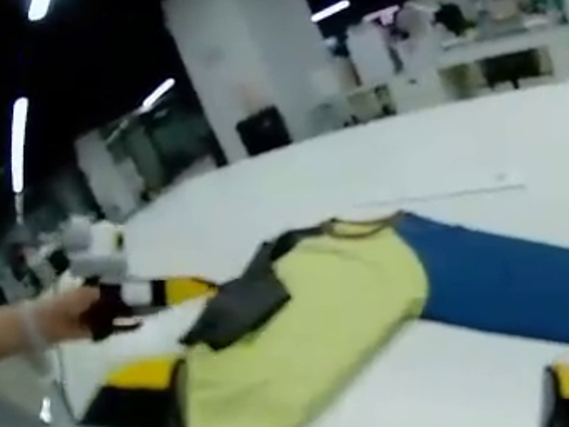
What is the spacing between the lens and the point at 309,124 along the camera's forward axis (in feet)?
10.229

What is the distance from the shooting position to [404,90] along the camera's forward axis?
2298 millimetres

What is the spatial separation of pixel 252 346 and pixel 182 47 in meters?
3.469

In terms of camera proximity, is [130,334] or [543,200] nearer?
[543,200]

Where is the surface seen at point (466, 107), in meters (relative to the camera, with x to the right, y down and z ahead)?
(0.519, -0.312, 0.883)

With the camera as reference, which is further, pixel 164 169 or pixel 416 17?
pixel 164 169

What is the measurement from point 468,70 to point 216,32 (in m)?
2.311

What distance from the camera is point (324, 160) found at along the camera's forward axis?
99.6cm

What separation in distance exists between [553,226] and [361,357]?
0.261 metres

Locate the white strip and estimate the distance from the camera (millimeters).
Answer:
(453, 187), 507 millimeters

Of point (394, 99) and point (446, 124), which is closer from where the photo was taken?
point (446, 124)

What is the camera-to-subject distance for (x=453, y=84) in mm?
2286

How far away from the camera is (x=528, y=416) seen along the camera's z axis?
0.166 meters

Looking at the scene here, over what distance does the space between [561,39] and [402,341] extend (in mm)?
2297

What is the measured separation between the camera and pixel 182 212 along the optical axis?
1.271 meters

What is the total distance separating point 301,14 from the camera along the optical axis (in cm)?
315.1

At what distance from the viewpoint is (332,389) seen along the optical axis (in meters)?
0.281

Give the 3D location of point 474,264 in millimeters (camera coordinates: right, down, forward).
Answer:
(201, 57, 332)
